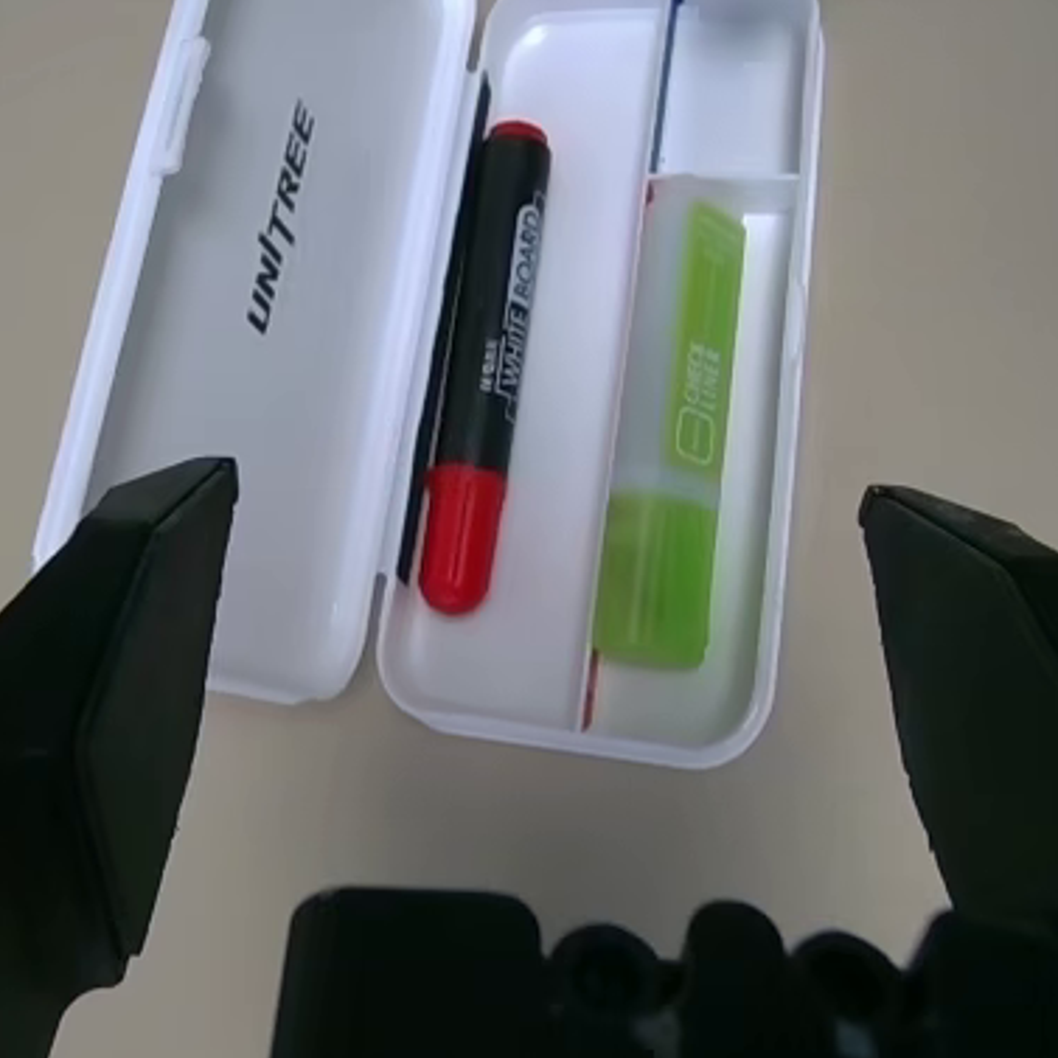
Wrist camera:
Q1. Please tell me the depth of the marker as seen from the camera. Answer in centimetres. No need to be exact.
A1. approximately 26 cm

Q2. What's the real length of the marker, longest dimension in centimetres? No need to be exact.
A2. approximately 13 cm

Q3. How much distance lies between the marker and the stick, point to point in centimetres? No need to be exact.
A3. approximately 5 cm

